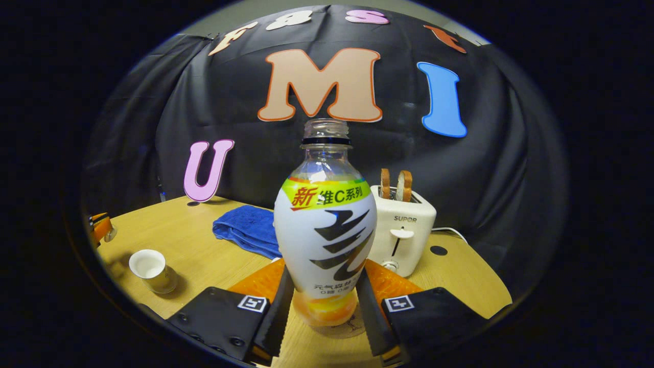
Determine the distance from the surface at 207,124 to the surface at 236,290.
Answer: ~90.1 cm
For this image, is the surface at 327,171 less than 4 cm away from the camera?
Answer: nope
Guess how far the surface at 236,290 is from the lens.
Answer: ~7.2 cm
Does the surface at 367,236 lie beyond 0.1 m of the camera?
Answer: nope
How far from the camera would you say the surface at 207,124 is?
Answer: ~61.3 cm
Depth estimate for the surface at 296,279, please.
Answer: ~9.6 cm
